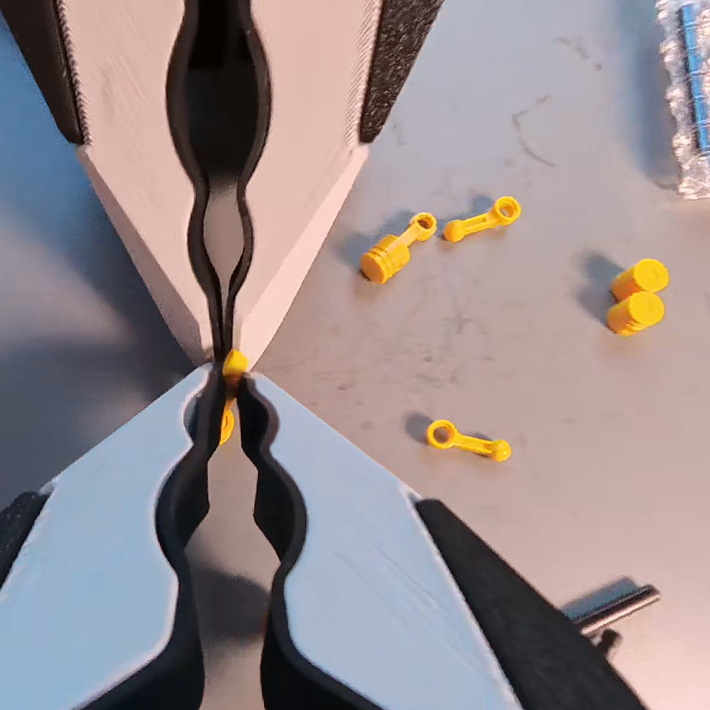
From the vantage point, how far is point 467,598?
0.262ft

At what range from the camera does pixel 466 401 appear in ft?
0.584

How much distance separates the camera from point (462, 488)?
0.557ft

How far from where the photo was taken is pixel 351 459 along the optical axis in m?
0.106

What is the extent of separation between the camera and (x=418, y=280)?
18.6cm

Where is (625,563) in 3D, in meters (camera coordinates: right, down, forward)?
(0.071, 0.057, 0.175)

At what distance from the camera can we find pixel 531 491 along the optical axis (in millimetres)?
174

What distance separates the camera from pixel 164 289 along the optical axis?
0.140 m

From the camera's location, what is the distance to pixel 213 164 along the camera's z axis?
0.597ft

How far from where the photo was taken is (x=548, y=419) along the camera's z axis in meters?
0.183
